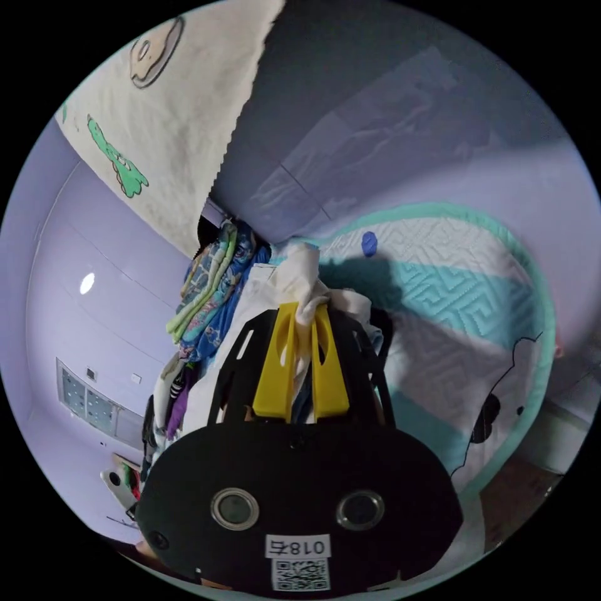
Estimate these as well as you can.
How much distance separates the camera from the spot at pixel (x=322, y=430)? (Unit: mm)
47 mm.
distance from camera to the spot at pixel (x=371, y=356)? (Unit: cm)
7.9 cm.
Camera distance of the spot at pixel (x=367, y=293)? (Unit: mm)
202 mm.
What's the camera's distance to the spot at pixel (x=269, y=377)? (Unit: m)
0.070 m.
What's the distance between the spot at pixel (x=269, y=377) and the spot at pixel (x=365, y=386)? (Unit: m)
0.041 m.
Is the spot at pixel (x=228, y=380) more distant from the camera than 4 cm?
Yes.
